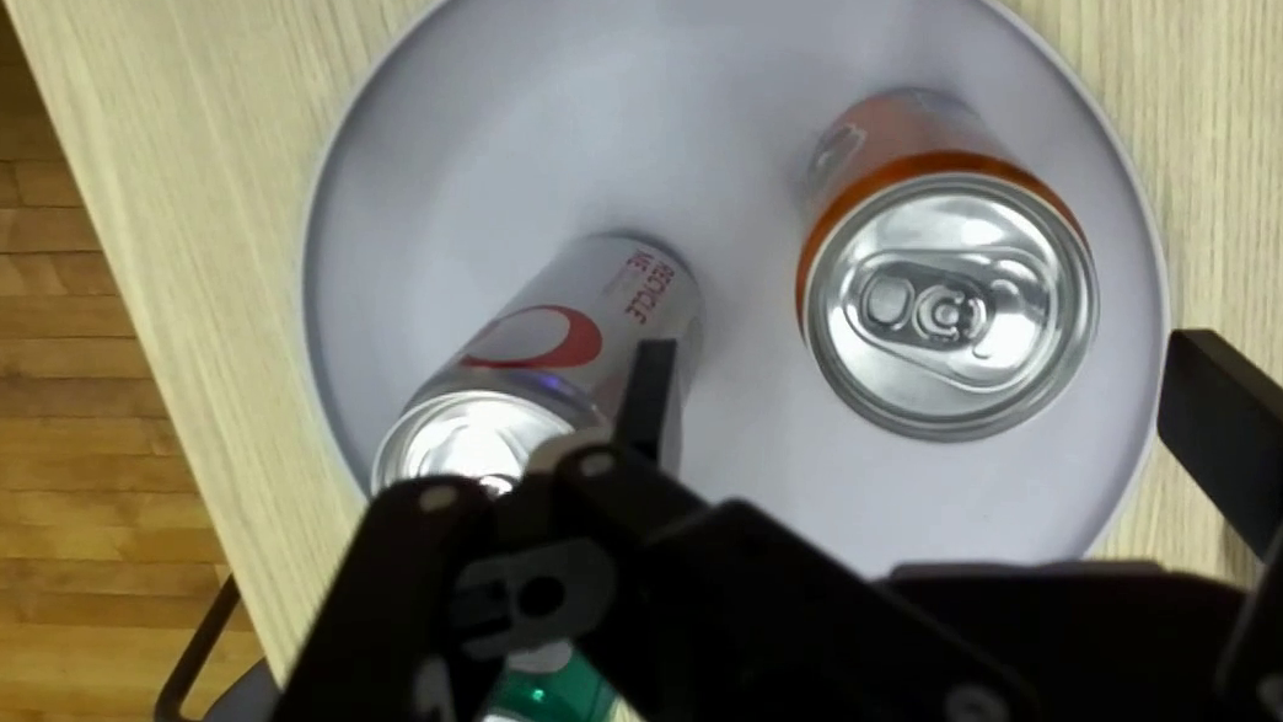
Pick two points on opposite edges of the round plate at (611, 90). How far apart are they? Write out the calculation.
Actual span ≈ 24.8 cm
Edge pixels: (327, 153), (1165, 303)
Span in pixels = √((1165 - 327)² + (303 - 153)²) = 851 px
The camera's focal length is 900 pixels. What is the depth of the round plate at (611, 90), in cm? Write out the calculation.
Distance = focal length × actual span / span in pixels = 900 × 24.8 / 851 = 26.2 cm
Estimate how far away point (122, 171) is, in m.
0.287
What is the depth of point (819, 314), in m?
0.171
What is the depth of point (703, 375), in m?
0.290
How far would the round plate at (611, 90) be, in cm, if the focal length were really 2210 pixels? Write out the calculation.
Distance = focal length × actual span / span in pixels = 2210 × 24.8 / 851 = 64.4 cm
